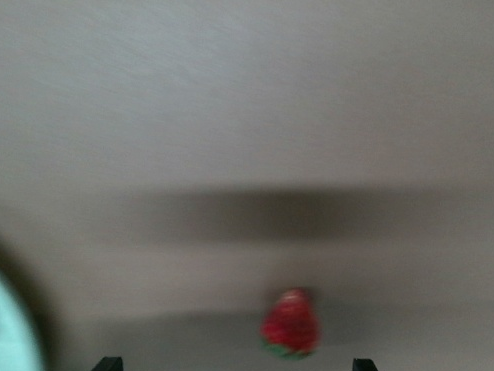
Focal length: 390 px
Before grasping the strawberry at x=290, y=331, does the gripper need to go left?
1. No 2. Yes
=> 1
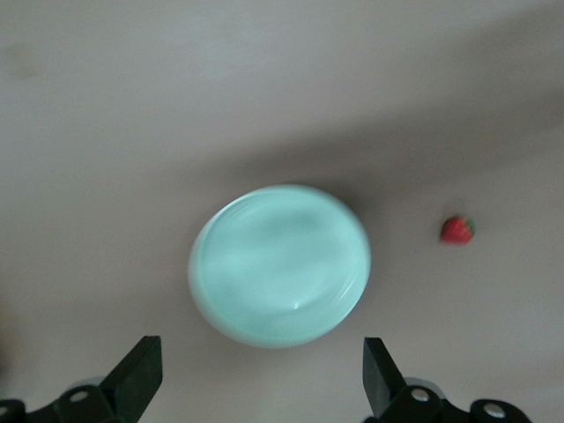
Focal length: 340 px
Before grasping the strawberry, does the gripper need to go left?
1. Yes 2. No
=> 2
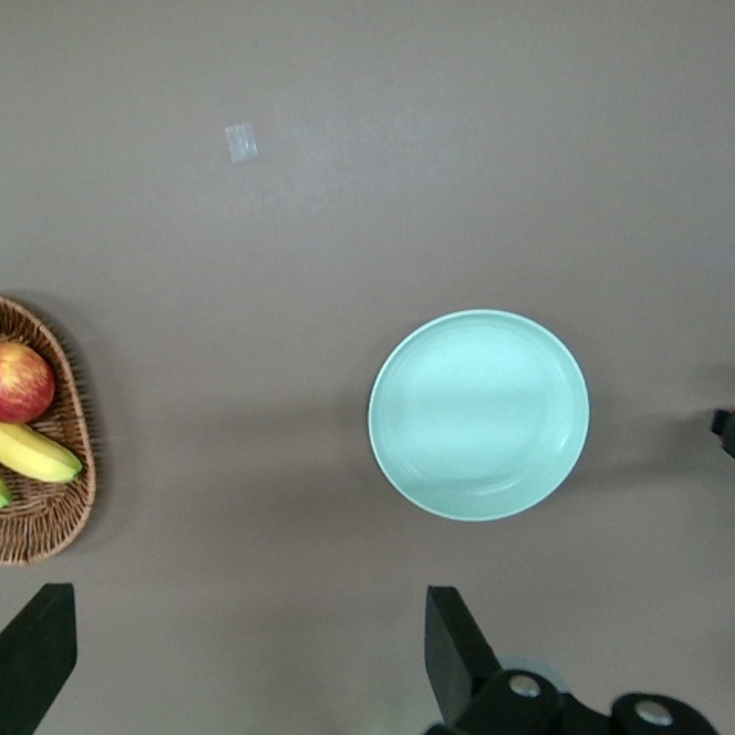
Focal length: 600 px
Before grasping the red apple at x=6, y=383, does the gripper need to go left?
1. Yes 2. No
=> 1
